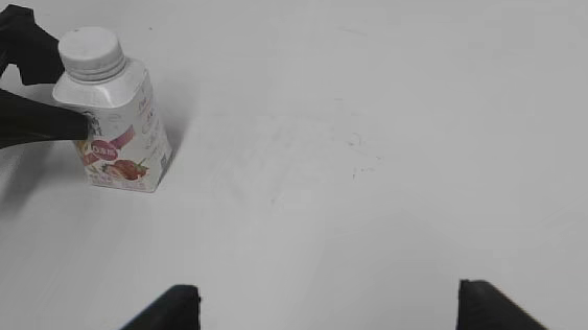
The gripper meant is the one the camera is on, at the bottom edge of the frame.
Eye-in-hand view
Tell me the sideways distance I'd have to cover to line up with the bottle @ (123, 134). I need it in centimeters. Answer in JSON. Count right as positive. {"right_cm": -14.9}
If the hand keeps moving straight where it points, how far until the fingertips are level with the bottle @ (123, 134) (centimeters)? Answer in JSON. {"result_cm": 27.7}
